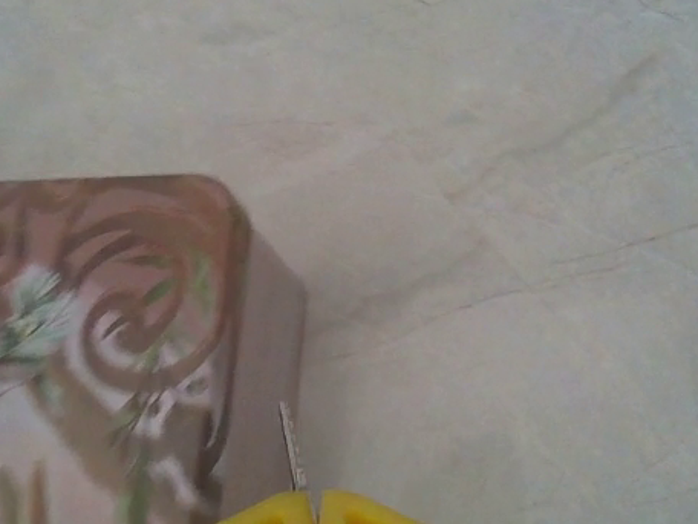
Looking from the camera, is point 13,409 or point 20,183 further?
point 20,183

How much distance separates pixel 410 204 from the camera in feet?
0.799

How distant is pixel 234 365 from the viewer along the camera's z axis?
6.13 inches

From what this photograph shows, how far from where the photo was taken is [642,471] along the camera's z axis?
198 mm

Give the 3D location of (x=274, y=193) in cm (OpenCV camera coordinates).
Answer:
(-3.2, -2.9, 25.7)

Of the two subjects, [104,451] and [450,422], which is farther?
[450,422]

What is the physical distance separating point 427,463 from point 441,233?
8.6 cm

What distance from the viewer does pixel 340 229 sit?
24.6 centimetres

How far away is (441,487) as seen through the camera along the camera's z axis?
207 mm

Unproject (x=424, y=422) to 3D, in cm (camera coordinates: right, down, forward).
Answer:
(2.7, 5.8, 21.5)

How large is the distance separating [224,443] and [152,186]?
7.4 cm

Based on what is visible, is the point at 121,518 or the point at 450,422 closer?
the point at 121,518

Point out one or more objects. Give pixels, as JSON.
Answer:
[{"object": "thin metal key", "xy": [293, 458]}]

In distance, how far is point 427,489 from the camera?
208 mm

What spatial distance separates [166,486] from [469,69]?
20.1cm

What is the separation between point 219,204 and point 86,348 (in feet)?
0.172

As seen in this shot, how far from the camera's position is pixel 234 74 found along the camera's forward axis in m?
0.281

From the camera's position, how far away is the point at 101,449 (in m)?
0.145
